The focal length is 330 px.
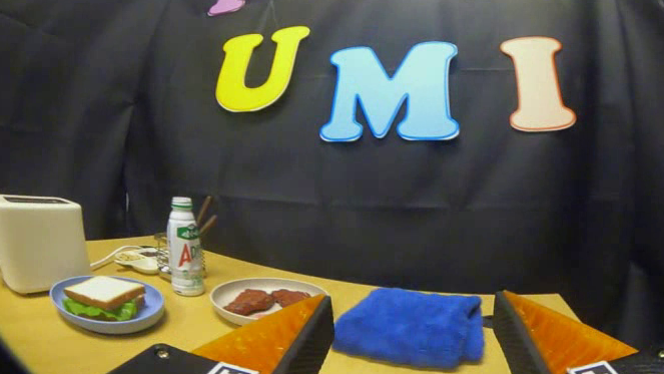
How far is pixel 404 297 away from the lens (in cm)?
45.3

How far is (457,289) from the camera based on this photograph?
27.65 inches

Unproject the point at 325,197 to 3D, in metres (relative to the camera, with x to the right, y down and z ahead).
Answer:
(-0.016, 0.029, 0.829)

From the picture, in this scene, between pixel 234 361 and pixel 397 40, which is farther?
pixel 397 40

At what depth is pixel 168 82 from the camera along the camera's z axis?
110.4cm

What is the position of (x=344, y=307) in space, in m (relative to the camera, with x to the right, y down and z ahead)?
(0.011, 0.247, 0.557)

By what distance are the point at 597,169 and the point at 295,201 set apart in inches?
30.47

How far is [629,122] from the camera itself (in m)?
0.560

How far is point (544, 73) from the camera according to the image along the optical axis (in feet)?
2.156

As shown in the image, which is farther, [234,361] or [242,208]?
[242,208]

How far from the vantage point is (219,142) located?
0.970m

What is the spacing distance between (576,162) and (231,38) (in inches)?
46.41

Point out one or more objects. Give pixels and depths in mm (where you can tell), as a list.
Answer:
- bottle (184,248): 552 mm
- white toaster (35,241)
- folded cloth (411,328): 367 mm
- bread slice (105,291)

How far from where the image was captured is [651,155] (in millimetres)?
516

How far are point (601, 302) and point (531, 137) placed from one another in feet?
1.749

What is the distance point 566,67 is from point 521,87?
6.15 inches

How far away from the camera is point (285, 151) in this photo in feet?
2.895

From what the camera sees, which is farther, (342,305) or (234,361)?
(342,305)
